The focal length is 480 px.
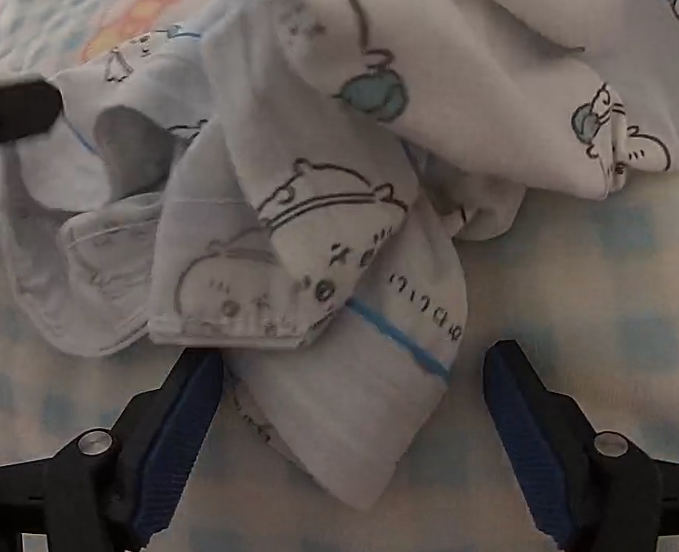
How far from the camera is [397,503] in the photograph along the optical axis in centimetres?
10.6

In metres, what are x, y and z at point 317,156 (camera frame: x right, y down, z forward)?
(-0.004, -0.021, 0.082)

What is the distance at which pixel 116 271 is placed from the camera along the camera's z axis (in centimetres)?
12.3

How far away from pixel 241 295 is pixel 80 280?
63 mm

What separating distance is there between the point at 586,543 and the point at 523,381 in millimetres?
37

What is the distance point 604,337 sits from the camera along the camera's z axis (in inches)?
3.96

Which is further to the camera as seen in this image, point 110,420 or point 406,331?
point 110,420

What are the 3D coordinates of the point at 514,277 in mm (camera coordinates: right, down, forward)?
(43, 1, 112)

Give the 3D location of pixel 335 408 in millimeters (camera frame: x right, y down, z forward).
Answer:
(-1, 28, 98)

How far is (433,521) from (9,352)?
159mm

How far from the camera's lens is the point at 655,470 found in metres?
0.067

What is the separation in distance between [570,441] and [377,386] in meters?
0.040

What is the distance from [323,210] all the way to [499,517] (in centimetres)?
8.1

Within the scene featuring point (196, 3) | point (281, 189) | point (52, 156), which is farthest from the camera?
point (196, 3)

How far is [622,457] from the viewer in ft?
0.232

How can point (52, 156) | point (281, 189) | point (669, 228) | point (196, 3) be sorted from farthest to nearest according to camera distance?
point (196, 3), point (52, 156), point (669, 228), point (281, 189)

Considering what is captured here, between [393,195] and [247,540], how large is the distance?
0.316ft

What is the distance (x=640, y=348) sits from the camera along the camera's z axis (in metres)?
0.097

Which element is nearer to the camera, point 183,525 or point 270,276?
point 270,276

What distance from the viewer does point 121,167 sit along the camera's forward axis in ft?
0.388

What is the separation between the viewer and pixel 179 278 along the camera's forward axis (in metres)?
0.097

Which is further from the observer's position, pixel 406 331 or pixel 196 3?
pixel 196 3

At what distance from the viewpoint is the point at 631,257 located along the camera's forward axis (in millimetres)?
104
